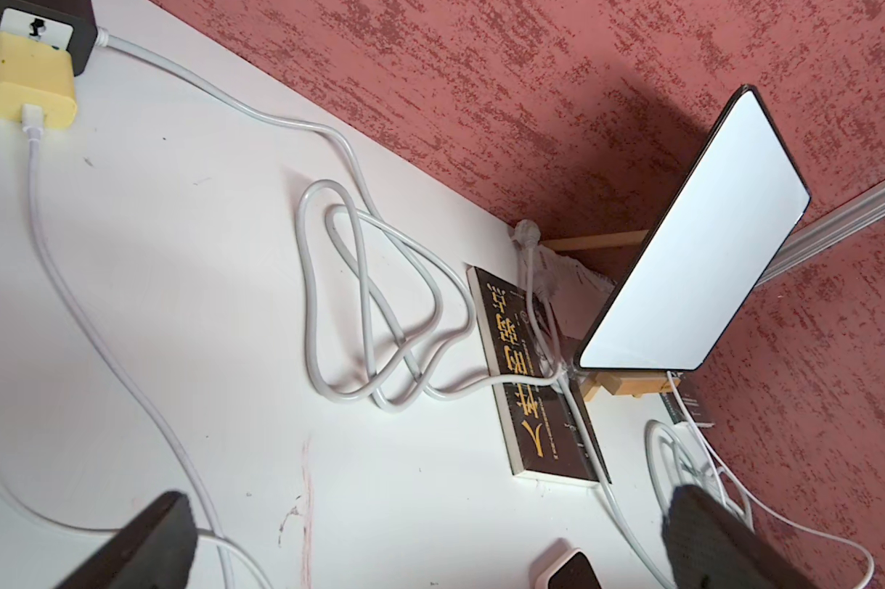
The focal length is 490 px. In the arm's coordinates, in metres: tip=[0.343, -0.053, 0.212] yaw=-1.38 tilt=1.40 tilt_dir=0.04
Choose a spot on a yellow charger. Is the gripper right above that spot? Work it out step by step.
Yellow charger: pixel (26, 69)
Going straight down, the gripper lands: below the image
Gap right in the image ≈ -0.167 m
Gap up in the image ≈ 0.237 m
Image right, in the arm's axes = (cos(yaw), sin(yaw)) = (cos(-1.38), sin(-1.38)) = (0.190, -0.982)
Image up, in the arm's axes = (-sin(yaw), cos(yaw)) = (0.982, 0.190)
Move = gap right × image right + gap up × image up = -0.167 × (0.190, -0.982) + 0.237 × (0.982, 0.190) = (0.201, 0.209) m
Target = tip + move = (0.343, -0.053) + (0.201, 0.209) = (0.544, 0.156) m
Length of the move = √(0.201² + 0.209²) = 0.290 m
Lined up (within 0.02 m)? 0.290 ≥ 0.02, so no
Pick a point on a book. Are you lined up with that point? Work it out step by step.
Book: pixel (544, 441)
Going straight down, the gripper lands: below the image
Gap right in the image ≈ 0.299 m
Gap up in the image ≈ 0.193 m
Image right, in the arm's axes = (cos(yaw), sin(yaw)) = (cos(-1.38), sin(-1.38)) = (0.190, -0.982)
Image up, in the arm's axes = (-sin(yaw), cos(yaw)) = (0.982, 0.190)
Move = gap right × image right + gap up × image up = 0.299 × (0.190, -0.982) + 0.193 × (0.982, 0.190) = (0.246, -0.257) m
Target = tip + move = (0.343, -0.053) + (0.246, -0.257) = (0.589, -0.310) m
Length of the move = √(0.246² + (-0.257)²) = 0.356 m
Lined up (within 0.02 m)? 0.356 ≥ 0.02, so no
